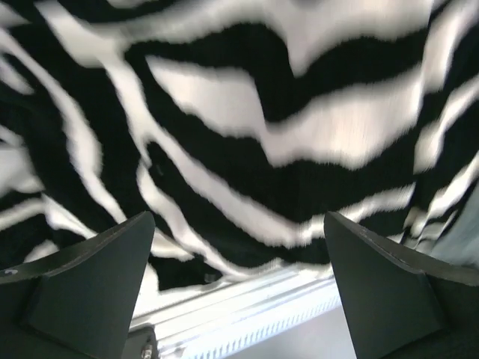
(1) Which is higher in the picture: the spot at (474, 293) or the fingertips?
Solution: The fingertips are higher in the picture.
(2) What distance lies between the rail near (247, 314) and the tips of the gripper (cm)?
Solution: 38.3 centimeters, roughly.
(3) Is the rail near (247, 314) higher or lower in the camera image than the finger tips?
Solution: The rail near (247, 314) is lower in the camera image.
